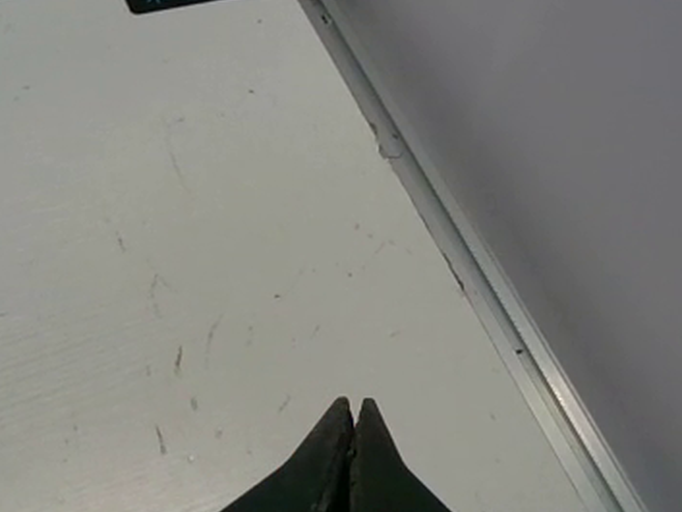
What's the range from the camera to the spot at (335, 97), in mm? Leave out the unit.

513

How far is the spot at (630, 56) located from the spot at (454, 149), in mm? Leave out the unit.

171

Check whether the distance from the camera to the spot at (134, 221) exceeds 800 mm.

No

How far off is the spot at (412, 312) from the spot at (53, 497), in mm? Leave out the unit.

209

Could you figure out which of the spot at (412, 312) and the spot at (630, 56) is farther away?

spot at (412, 312)

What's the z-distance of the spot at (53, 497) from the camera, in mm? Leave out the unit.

354

